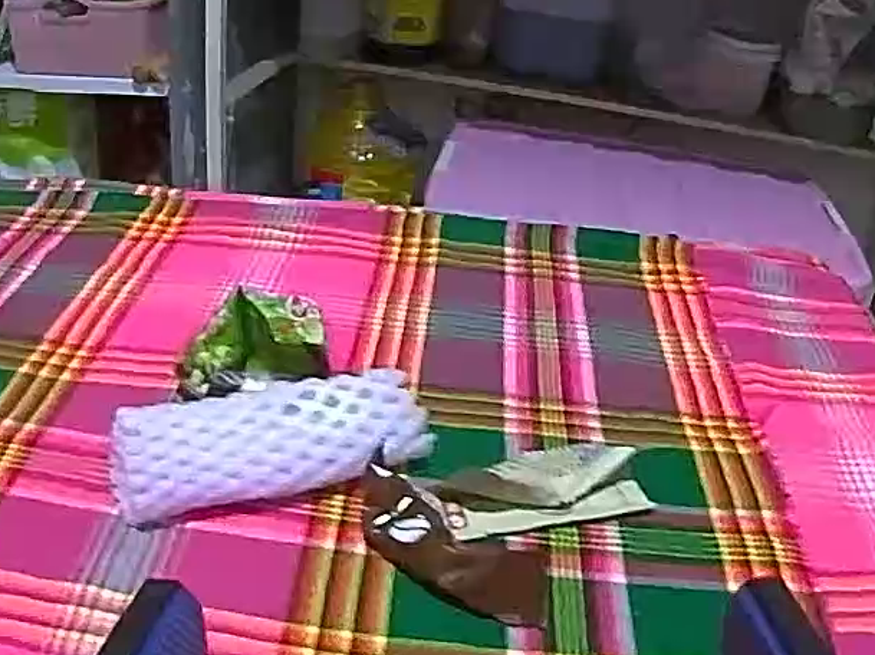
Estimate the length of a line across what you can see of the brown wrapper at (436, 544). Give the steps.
Actual size ~ 6.8 cm
Edges: (365, 504), (546, 607)
Apparent size = sqrt((546 - 365)**2 + (607 - 504)**2) = 208 px
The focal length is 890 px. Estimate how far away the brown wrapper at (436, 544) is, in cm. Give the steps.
Depth = focal length * actual size / apparent size = 890 * 6.8 / 208 = 29.1 cm
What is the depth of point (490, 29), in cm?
123.6
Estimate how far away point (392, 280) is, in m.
0.442
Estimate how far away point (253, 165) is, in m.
1.266
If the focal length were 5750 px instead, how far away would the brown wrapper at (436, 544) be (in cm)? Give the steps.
Depth = focal length * actual size / apparent size = 5750 * 6.8 / 208 = 188.0 cm
